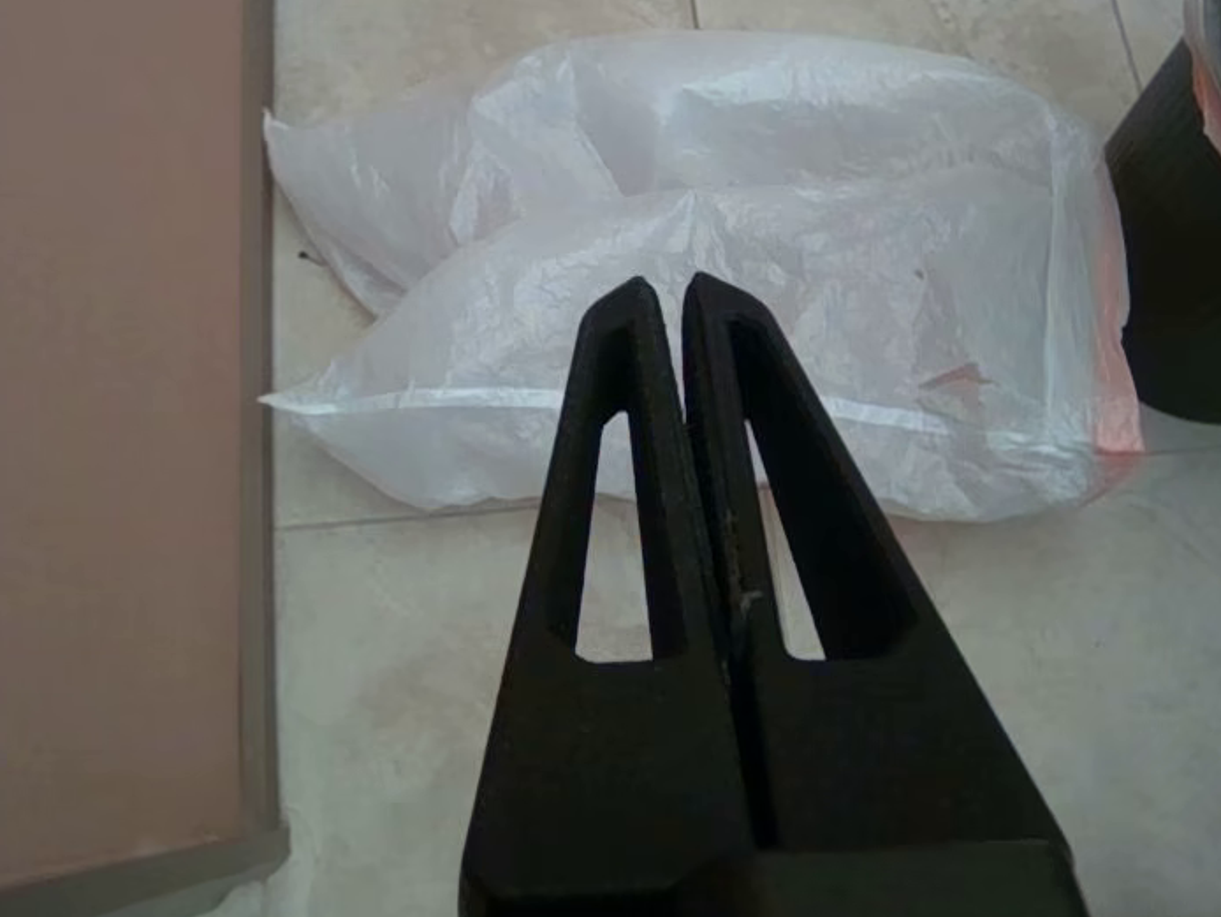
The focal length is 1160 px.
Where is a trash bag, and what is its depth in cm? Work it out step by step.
Location: (847, 173)
Opposite edges: (330, 264), (1123, 282)
Apparent size = sqrt((1123 - 330)^2 + (282 - 264)^2) = 793 px
True size: about 45.7 cm
Distance from the camera = focal length * true size / apparent size = 1160 * 45.7 / 793 = 66.8 cm
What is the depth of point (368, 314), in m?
0.742
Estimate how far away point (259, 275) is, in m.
0.724
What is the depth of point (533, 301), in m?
0.619
